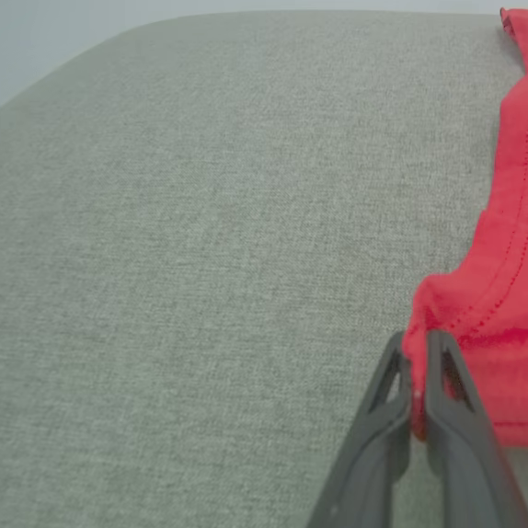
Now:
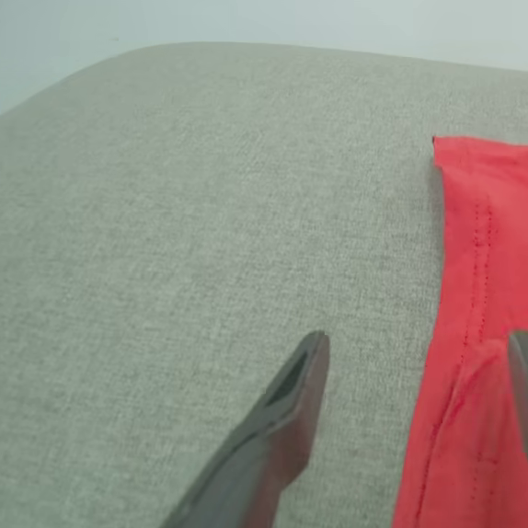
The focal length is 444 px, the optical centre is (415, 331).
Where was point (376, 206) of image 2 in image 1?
[389, 141]
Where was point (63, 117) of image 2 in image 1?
[76, 89]
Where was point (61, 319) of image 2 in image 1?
[97, 262]
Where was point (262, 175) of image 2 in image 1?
[275, 122]
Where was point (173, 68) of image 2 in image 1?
[176, 38]
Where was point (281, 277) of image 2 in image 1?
[303, 209]
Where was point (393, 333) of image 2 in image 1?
[416, 251]
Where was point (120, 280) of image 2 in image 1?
[150, 223]
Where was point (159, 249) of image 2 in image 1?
[184, 194]
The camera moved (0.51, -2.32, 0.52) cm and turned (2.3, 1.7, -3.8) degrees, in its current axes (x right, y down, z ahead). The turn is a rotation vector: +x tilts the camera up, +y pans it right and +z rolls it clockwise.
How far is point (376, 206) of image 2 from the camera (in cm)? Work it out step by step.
Same point in image 1: (389, 141)
Lens distortion: small
With the camera's turn undone = (389, 141) rotated by (-2.3, -1.7, 3.8) degrees = (388, 160)
Shift in y = 160 - 206 = -46 px
Pixels from centre = 160 - 331 = -171 px
Depth = (focal length * move down - pixels from centre * move ahead) / shift = (444 * (-2.32) - (-171) * 0.52) / (-46) = (-1030.08 - (-88.92)) / (-46) = -941.16 / (-46) = 20.5 cm
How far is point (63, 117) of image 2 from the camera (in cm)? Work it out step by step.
Same point in image 1: (76, 89)
Lens distortion: too large to triangulate
Depth ≈ 25.7 cm
